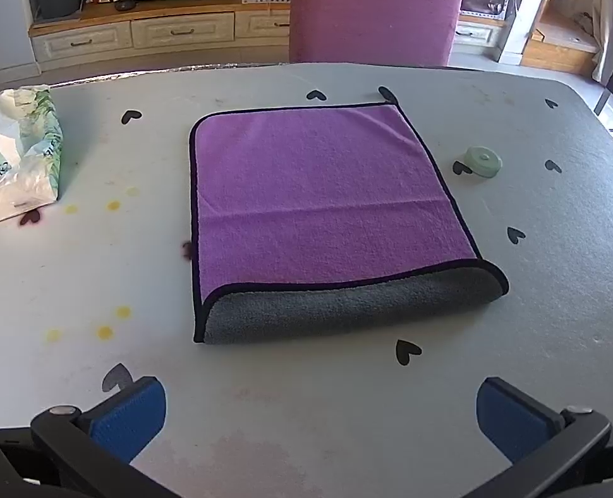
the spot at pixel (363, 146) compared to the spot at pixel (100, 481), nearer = the spot at pixel (100, 481)
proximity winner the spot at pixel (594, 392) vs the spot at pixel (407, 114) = the spot at pixel (594, 392)
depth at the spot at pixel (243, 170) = 20.7 inches
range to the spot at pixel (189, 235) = 18.4 inches
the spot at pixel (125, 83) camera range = 24.9 inches
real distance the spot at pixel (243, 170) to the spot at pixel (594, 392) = 17.6 inches
